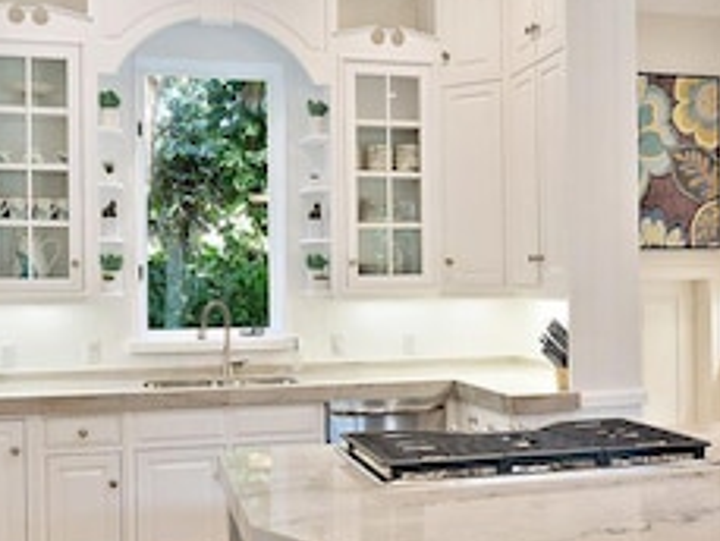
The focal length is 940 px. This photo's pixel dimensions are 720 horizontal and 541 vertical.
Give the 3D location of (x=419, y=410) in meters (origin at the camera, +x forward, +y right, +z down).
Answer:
(4.28, 0.27, 0.64)

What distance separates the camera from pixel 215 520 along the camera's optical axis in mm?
4039

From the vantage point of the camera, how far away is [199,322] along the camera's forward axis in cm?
469

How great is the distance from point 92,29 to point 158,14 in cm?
30

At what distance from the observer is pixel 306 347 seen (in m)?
4.80

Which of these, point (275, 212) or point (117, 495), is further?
point (275, 212)

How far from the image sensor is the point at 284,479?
2.03 metres

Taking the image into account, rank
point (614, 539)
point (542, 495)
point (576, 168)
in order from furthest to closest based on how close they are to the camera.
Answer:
1. point (576, 168)
2. point (542, 495)
3. point (614, 539)

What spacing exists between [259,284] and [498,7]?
1783 mm

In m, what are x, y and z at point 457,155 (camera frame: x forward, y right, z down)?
(4.54, 0.47, -0.55)

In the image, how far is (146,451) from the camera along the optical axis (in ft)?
13.0

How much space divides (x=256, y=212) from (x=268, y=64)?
29.4 inches

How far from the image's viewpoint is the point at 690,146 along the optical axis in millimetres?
5127

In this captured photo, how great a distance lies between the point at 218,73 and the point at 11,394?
1879mm

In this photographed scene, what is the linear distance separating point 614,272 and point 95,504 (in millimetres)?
2365

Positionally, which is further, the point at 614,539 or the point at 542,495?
the point at 542,495

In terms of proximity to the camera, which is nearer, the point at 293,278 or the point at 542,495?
the point at 542,495

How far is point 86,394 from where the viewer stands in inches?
154

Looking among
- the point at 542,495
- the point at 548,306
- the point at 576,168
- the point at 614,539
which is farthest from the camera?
the point at 548,306

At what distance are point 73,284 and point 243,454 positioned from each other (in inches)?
83.9

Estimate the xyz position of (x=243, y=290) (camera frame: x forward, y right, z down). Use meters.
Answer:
(4.77, -0.59, 0.11)

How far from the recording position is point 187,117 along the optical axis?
187 inches

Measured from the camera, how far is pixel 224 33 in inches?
186
